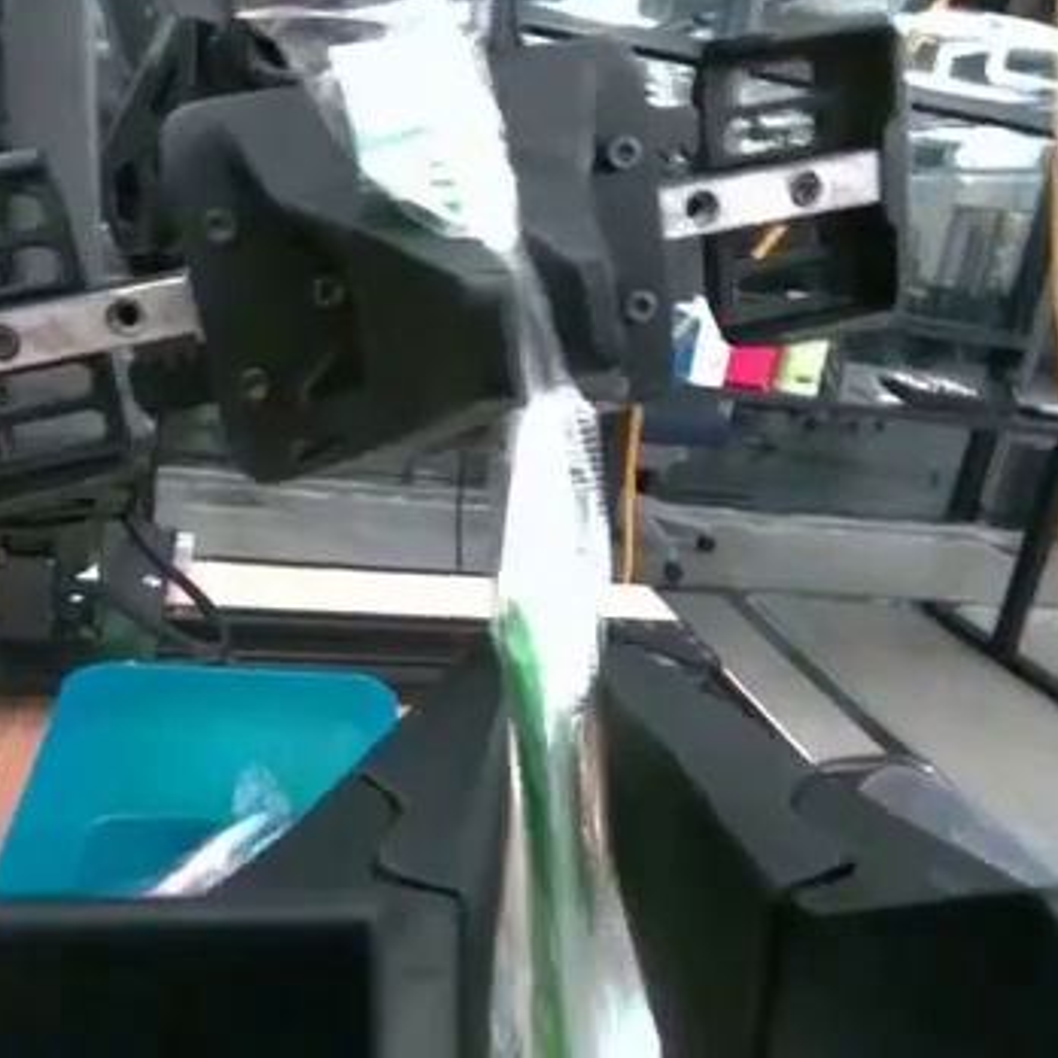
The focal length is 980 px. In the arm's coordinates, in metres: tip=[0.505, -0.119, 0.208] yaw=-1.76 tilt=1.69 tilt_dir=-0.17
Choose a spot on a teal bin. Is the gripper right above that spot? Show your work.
Teal bin: at (162, 728)
Going straight down, the gripper lands at: (563, 675)
Offset right in the image ≈ -0.115 m
Offset up in the image ≈ 0.258 m (as if seen from straight overhead; perspective puts the point's pixel below the landing spot)
Image right, in the arm's axes = (cos(yaw), sin(yaw)) = (cos(-1.76), sin(-1.76)) = (-0.188, -0.982)
Image up, in the arm's axes = (-sin(yaw), cos(yaw)) = (0.982, -0.188)
Move = offset right × image right + offset up × image up = -0.115 × (-0.188, -0.982) + 0.258 × (0.982, -0.188) = (0.275, 0.064) m
Goal = tip + move = (0.505, -0.119) + (0.275, 0.064) = (0.780, -0.055) m
Length of the move = √(0.275² + 0.064²) = 0.282 m
Lined up (within 0.02 m)? 0.282 ≥ 0.02, so no
